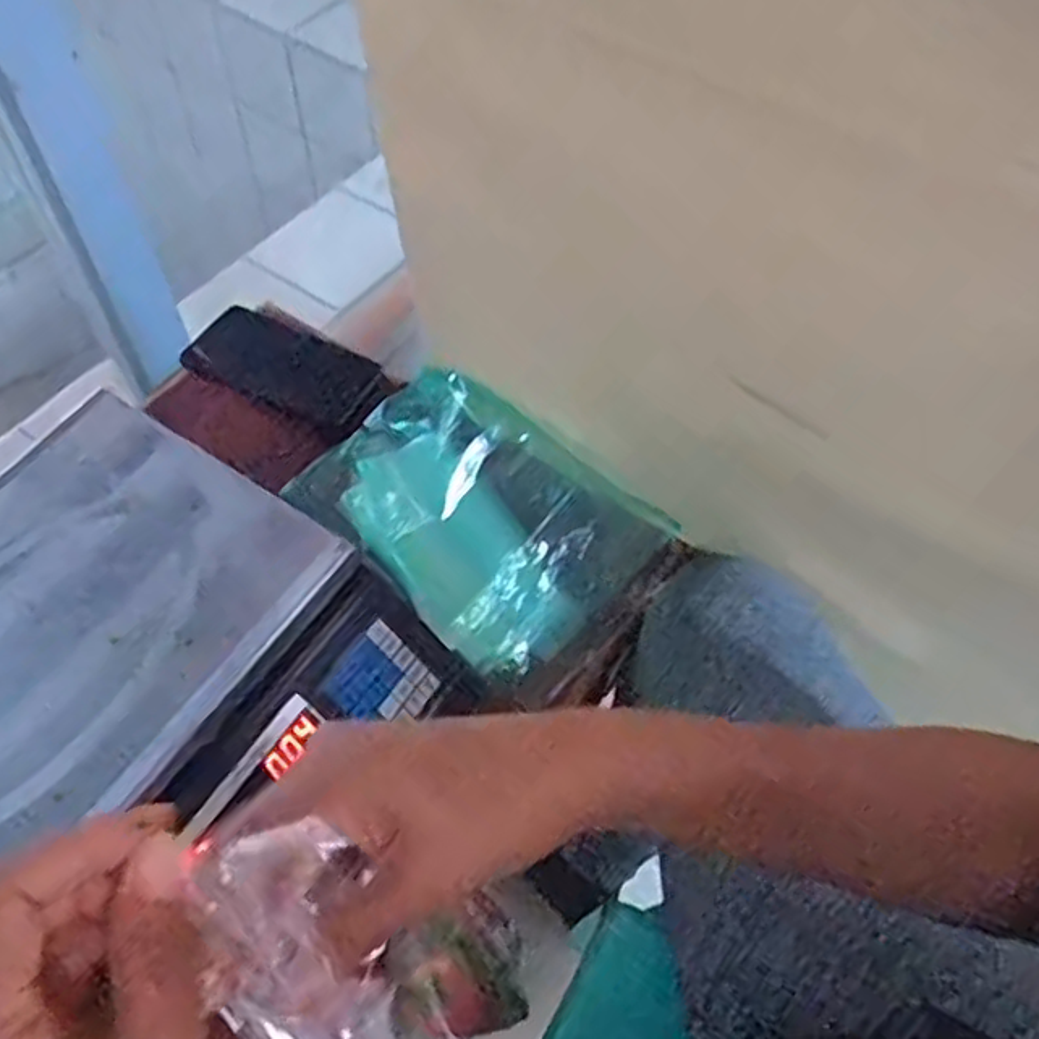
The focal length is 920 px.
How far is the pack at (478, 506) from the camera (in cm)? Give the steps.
Edge pixels: (373, 411), (597, 617)
True span ~ 22.7 cm
Span in the image = sqrt((597 - 373)**2 + (617 - 411)**2) = 304 px
Depth = focal length * true span / span in the image = 920 * 22.7 / 304 = 68.7 cm
